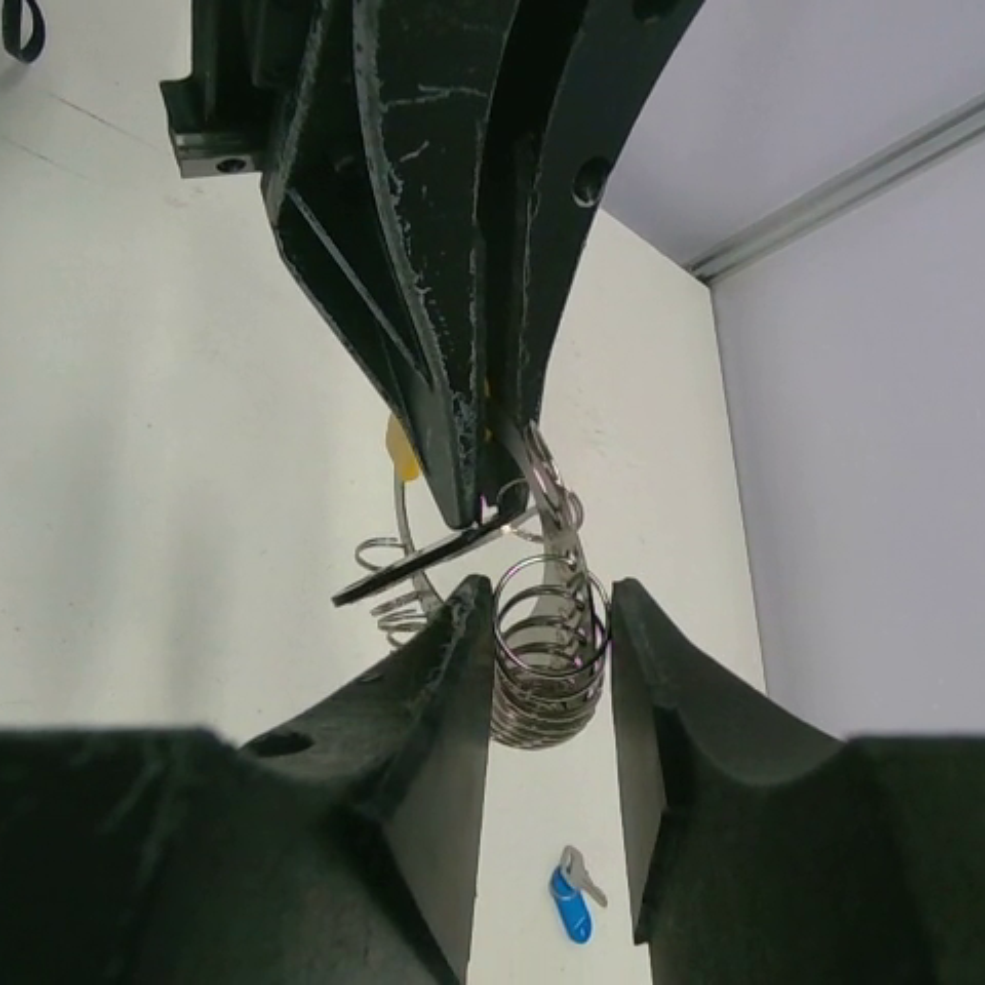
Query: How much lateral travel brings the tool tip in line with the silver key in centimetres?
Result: The horizontal offset in the image from the tool tip to the silver key is 0.9 cm right.
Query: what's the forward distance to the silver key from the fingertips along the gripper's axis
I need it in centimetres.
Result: To be level with the silver key, the gripper must still advance 6.0 cm.
